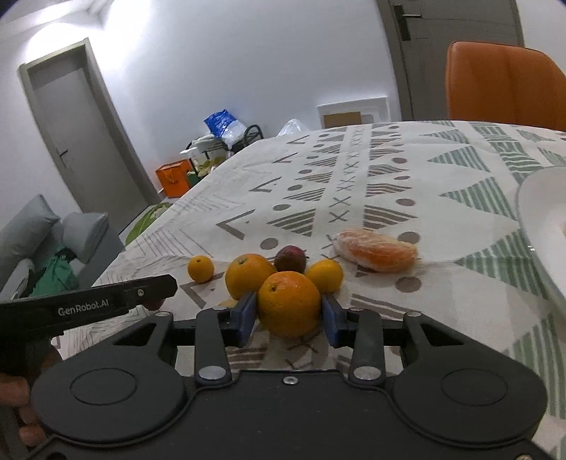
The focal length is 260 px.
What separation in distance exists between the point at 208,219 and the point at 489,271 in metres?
0.30

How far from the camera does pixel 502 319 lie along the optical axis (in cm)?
11.8

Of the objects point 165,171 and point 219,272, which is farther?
point 165,171

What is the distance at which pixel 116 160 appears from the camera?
2193 mm

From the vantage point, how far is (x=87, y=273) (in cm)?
117.1

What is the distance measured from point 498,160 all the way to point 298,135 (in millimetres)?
364

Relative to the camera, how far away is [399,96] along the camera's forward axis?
1.34m

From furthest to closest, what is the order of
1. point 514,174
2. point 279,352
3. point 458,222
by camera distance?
point 514,174, point 458,222, point 279,352

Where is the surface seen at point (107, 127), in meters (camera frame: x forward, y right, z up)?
(2.040, -1.856, 1.070)

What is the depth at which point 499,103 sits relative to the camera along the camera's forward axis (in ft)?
1.49

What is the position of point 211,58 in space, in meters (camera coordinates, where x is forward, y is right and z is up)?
(1.564, -0.583, 1.287)

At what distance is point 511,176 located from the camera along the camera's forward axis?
211 millimetres

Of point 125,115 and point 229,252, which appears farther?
point 125,115

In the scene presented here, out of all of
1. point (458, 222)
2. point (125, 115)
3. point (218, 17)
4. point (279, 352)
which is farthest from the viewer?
point (125, 115)

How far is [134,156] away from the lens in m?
2.26

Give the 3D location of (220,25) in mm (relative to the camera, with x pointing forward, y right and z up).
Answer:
(1368, -489, 1449)

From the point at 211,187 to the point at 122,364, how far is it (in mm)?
386

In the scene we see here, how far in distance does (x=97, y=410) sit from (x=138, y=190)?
9.700ft

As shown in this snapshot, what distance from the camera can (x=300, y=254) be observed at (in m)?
0.20

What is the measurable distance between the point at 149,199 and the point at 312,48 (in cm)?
220.9

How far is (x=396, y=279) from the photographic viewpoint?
174 millimetres

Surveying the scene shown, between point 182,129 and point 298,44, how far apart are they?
128.0 cm

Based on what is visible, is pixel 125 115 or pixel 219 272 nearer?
pixel 219 272
